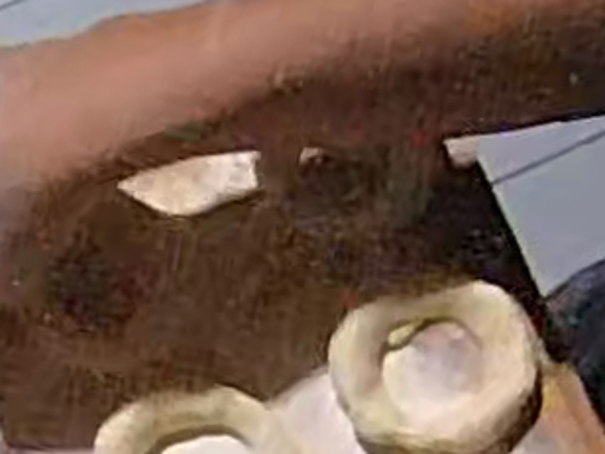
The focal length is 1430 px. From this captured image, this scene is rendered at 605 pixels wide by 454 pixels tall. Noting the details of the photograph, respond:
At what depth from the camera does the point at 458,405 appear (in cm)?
48.4

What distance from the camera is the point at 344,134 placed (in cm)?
44.3

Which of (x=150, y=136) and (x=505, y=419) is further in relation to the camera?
(x=505, y=419)

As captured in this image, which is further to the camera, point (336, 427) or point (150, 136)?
point (336, 427)

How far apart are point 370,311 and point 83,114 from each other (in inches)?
5.12

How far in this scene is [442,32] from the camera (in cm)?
42.7

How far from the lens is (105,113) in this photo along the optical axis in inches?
15.94

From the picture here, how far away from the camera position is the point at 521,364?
0.482m

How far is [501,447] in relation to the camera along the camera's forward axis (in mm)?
481

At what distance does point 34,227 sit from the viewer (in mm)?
413

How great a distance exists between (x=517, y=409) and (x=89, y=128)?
0.175m

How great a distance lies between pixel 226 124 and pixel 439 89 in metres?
0.068

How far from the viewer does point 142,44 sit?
1.366 feet

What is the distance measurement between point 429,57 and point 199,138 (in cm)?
7.4

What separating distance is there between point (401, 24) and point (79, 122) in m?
0.099

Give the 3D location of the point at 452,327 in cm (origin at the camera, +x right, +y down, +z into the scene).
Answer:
(5.1, 3.4, 49.2)

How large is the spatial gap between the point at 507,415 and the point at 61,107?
0.594 feet

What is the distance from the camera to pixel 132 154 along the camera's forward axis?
0.409 metres

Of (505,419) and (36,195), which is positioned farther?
(505,419)

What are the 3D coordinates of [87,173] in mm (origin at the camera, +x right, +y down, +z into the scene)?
(-61, -15, 403)

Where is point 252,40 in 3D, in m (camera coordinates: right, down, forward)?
(-0.015, -0.054, 0.415)
